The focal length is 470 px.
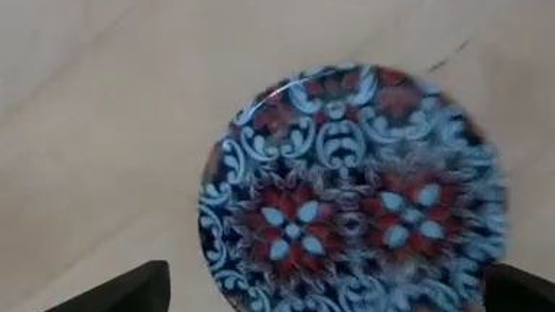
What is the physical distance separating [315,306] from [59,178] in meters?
0.085

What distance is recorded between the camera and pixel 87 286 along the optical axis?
0.137 metres

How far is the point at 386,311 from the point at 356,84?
4.6 centimetres

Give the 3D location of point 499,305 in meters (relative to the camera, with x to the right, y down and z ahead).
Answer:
(0.048, 0.032, 0.097)

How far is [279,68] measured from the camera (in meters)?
0.126

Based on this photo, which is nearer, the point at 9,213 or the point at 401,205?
the point at 401,205

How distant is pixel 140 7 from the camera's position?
5.02 inches

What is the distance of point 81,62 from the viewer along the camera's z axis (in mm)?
130

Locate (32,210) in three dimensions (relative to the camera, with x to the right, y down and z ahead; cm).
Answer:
(-7.2, 1.6, 13.6)

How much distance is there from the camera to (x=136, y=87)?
130 millimetres

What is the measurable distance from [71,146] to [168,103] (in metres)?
0.031

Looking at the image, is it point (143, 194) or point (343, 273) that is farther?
point (143, 194)

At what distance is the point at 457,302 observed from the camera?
0.092m

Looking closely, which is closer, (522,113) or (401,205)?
(401,205)

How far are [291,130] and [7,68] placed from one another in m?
0.090

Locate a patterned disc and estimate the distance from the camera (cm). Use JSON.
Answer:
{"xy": [353, 214], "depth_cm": 9.2}

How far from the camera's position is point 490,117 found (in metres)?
0.122

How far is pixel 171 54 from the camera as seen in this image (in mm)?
128
